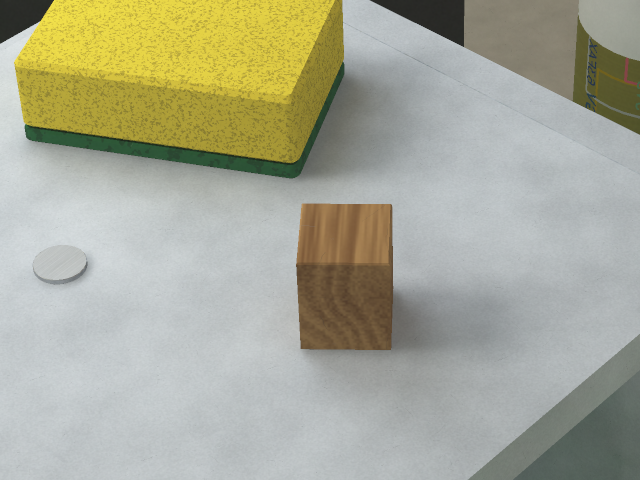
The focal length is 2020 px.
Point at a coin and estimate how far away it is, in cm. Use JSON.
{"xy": [60, 264], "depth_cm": 67.6}
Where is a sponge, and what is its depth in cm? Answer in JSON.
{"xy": [185, 79], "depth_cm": 69.7}
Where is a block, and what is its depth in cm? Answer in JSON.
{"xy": [345, 276], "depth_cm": 62.2}
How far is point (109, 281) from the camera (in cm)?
67.2
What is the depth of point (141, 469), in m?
0.607
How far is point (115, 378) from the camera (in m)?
0.637
